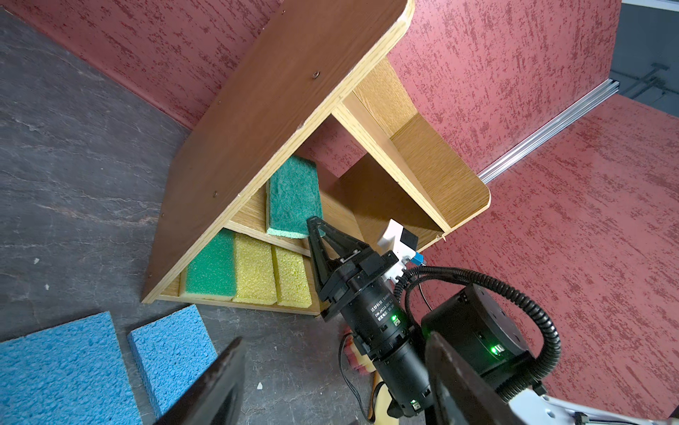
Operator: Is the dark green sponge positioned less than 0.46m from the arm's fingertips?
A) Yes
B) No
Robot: A
